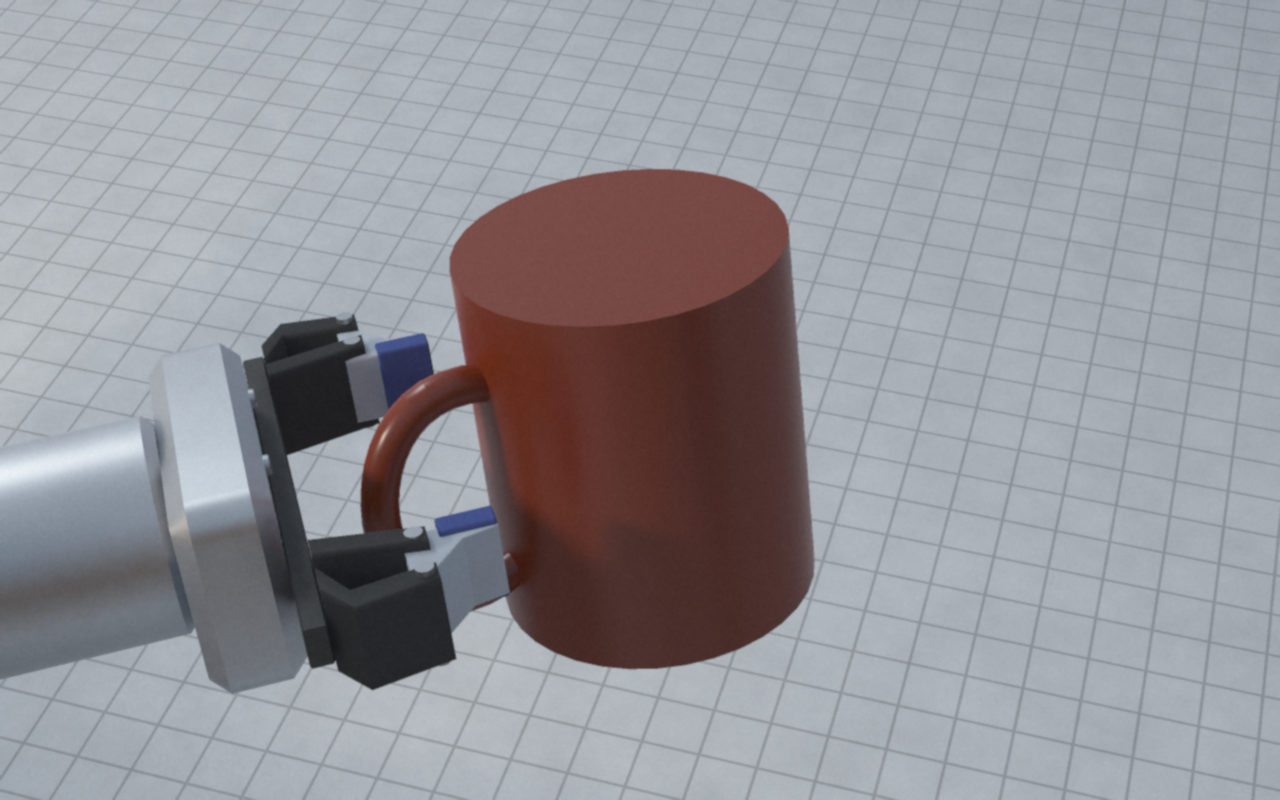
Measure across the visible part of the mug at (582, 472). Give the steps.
Physical span ≈ 12.7 cm
Edges: (560, 182), (597, 665)
Apparent span = √((597 − 560)² + (665 − 182)²) = 484 px
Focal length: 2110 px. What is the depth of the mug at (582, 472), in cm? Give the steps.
Depth = focal length × physical span / apparent span = 2110 × 12.7 / 484 = 55.4 cm
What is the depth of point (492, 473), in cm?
54.1
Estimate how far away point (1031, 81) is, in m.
2.51
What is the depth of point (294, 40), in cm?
257.8
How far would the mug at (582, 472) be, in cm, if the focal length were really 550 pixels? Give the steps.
Depth = focal length × physical span / apparent span = 550 × 12.7 / 484 = 14.4 cm
